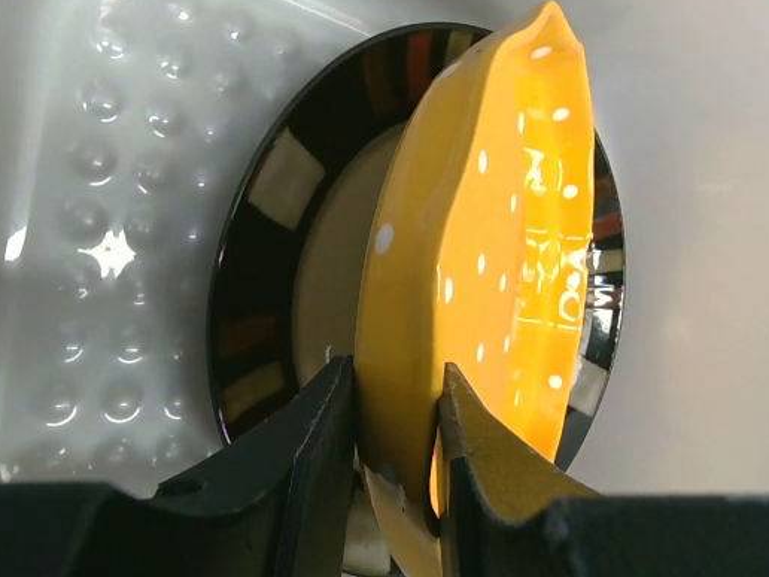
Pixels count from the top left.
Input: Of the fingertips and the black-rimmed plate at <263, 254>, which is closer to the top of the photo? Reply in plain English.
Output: The black-rimmed plate at <263, 254> is nearer the top of the photo than the fingertips.
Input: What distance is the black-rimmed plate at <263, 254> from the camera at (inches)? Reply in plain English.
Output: Its depth is about 7.1 inches.
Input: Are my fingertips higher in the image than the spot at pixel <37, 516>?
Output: Yes.
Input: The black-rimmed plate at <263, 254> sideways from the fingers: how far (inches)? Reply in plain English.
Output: For the black-rimmed plate at <263, 254>: 1.7 inches left.
